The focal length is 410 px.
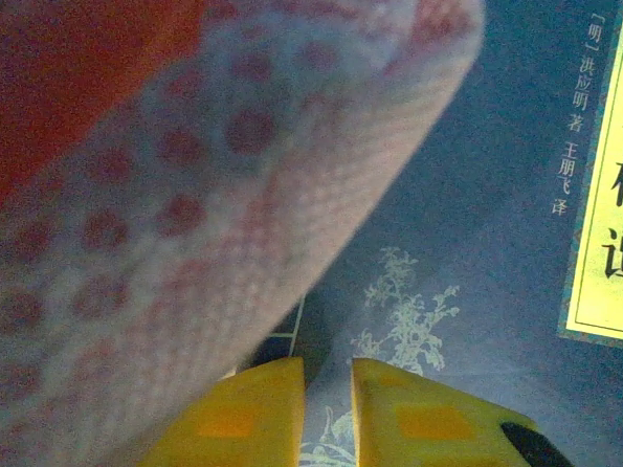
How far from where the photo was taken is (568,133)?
11.2cm

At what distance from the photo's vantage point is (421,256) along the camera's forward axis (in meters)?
0.109

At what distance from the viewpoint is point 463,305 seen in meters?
0.113

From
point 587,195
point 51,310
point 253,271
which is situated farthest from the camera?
point 587,195

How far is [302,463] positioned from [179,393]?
0.042 meters

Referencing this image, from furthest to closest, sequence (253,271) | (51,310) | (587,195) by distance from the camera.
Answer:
1. (587,195)
2. (253,271)
3. (51,310)

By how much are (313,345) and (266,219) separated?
34 millimetres

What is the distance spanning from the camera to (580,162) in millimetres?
113

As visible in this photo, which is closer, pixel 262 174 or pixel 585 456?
pixel 262 174

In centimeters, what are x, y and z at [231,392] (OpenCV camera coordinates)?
(-1.4, 2.8, 7.3)

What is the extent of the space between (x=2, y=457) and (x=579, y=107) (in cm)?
15.0

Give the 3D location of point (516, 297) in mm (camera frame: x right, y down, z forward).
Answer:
(59, 18, 115)

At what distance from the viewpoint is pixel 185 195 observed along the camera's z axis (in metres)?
0.081

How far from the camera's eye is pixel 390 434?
0.061 metres

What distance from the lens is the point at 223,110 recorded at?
8.2 centimetres

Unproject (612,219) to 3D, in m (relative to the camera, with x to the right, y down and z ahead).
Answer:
(0.087, -0.004, 0.115)

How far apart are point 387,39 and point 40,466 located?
0.106 metres

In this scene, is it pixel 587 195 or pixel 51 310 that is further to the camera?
pixel 587 195

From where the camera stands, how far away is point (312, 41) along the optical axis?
3.41 inches

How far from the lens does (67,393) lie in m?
0.069

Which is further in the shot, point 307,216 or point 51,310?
point 307,216

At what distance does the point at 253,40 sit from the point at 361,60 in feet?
0.081

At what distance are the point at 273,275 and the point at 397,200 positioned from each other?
38 mm
